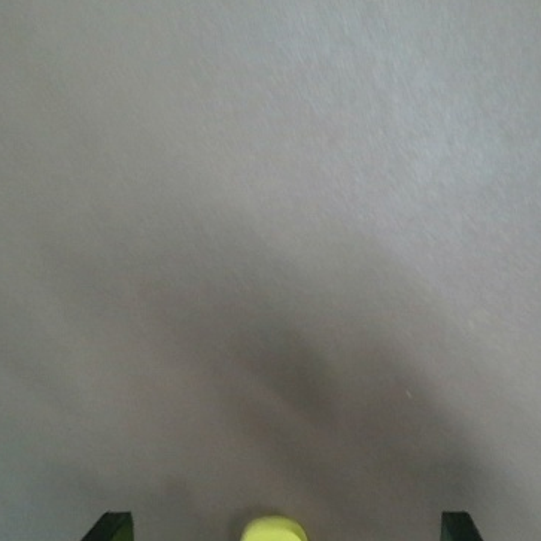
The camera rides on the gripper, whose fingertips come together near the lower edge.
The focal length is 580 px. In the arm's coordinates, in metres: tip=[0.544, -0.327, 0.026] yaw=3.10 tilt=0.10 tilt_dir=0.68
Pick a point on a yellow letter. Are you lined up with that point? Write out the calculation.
Yellow letter: pixel (267, 534)
Where the gripper would land: (301, 474)
Gap right in the image ≈ -0.011 m
Gap up in the image ≈ -0.019 m
Image right, in the arm's axes = (cos(yaw), sin(yaw)) = (cos(3.10), sin(3.10)) = (-0.999, 0.042)
Image up, in the arm's axes = (-sin(yaw), cos(yaw)) = (-0.042, -0.999)
Move = gap right · image right + gap up · image up = -0.011 · (-0.999, 0.042) + (-0.019) · (-0.042, -0.999) = (0.012, 0.019) m
Goal = tip + move = (0.544, -0.327) + (0.012, 0.019) = (0.556, -0.308) m
Length of the move = √(0.012² + 0.019²) = 0.022 m
Lined up (within 0.02 m)? 0.022 ≥ 0.02, so no
